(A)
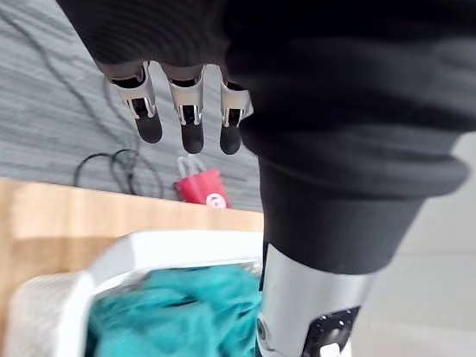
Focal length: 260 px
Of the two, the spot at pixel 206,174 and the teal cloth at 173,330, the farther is the spot at pixel 206,174.
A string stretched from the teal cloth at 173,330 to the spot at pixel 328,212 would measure 148 mm.
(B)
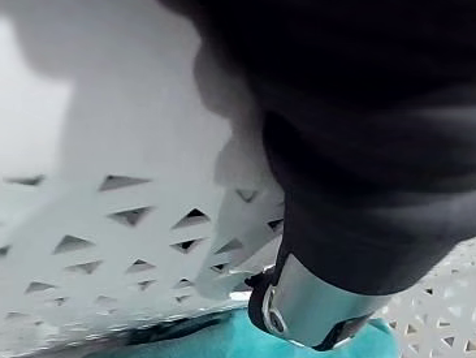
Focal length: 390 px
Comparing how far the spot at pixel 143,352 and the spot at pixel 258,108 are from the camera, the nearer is the spot at pixel 258,108.
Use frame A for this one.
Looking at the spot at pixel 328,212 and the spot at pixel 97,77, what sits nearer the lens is the spot at pixel 328,212.
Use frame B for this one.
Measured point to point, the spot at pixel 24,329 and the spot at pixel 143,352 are 41 mm apart.
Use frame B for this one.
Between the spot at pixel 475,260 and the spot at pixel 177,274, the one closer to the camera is the spot at pixel 177,274.
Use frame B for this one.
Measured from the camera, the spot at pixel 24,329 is 118 mm away.
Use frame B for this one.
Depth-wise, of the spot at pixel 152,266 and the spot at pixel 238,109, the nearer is the spot at pixel 238,109.
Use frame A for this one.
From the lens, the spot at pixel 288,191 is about 64 mm away.
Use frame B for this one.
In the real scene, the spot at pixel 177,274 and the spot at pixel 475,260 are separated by 142 mm, point to point.
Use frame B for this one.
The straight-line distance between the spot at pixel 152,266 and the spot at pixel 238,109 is 49 mm.
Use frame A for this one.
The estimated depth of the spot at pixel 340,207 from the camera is 60 mm.
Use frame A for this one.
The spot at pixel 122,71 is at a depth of 114 mm.
